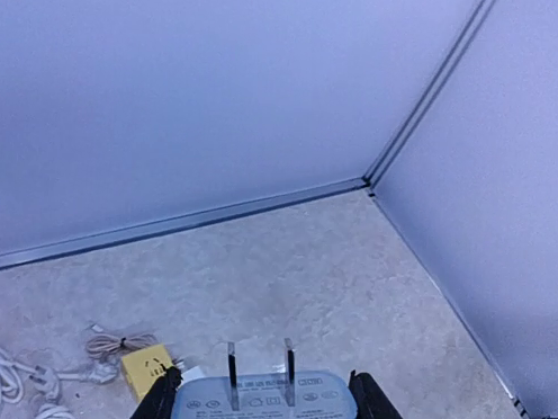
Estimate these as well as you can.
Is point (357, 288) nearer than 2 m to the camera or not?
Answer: yes
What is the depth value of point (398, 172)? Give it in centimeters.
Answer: Approximately 93.7 cm.
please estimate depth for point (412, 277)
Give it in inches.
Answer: 31.8 in.
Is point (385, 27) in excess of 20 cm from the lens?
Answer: yes
